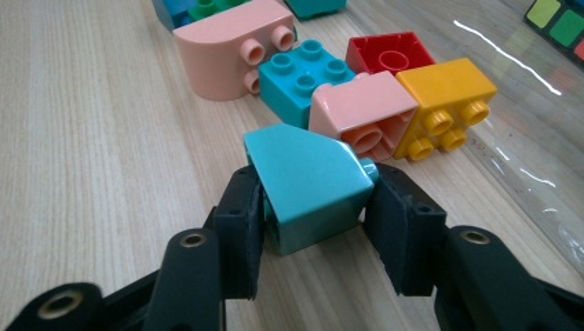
If you measured from the camera, would the surface at (117, 173) or the teal sloped block @ (307, 184) be closer?
The teal sloped block @ (307, 184)
Work out how far the surface at (568, 206) is from the camera's viewpoint. Roughly is fine.
Around 12 centimeters
Between the surface at (478, 235) and the surface at (266, 291), which is nearer the lens?
The surface at (478, 235)
Work out how far the surface at (455, 262) is from the camera's viewpoint. Roughly is fine.
Around 6 centimeters
